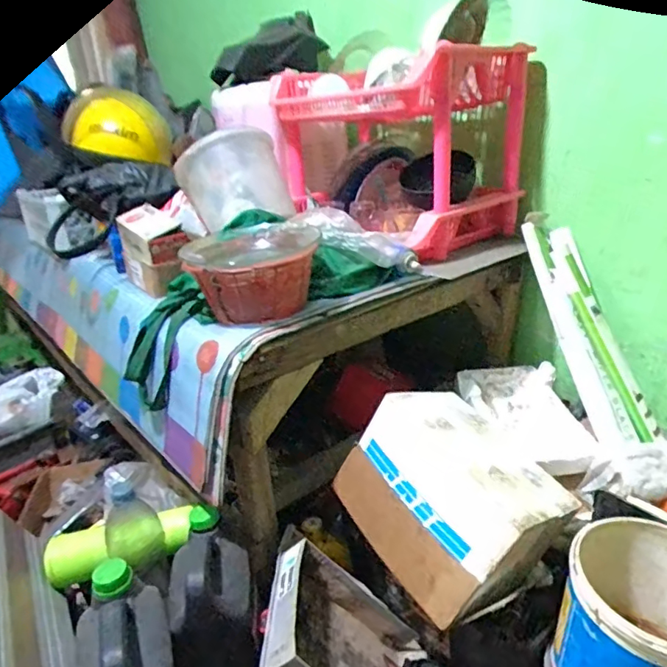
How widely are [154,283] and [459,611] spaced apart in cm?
70.3

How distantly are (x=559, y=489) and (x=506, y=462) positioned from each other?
0.092 metres

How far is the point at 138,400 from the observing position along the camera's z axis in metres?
0.852

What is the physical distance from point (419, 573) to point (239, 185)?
779 mm

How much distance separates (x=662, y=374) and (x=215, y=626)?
89.5cm

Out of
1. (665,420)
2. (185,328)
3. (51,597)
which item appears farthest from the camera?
(665,420)

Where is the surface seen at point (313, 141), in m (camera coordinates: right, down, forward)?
(-0.046, -0.438, 1.159)

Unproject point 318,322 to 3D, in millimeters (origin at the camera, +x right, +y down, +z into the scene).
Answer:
(-22, -16, 741)

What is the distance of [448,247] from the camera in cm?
96.7

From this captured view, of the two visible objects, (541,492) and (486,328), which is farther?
(486,328)

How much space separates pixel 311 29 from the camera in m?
1.240

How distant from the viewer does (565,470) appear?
2.861ft

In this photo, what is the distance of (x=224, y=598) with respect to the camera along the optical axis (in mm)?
683

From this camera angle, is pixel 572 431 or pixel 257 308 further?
pixel 572 431

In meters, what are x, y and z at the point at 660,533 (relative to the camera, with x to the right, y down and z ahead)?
(0.410, 0.251, 0.637)

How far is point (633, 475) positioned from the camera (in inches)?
32.52

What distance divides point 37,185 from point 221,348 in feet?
4.055

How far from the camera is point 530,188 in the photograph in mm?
1032

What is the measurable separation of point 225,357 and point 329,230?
0.894 feet

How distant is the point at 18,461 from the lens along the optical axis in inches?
55.24

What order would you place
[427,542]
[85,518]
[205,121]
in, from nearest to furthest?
1. [427,542]
2. [85,518]
3. [205,121]

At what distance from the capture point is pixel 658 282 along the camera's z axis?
0.922 meters

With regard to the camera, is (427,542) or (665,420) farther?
(665,420)
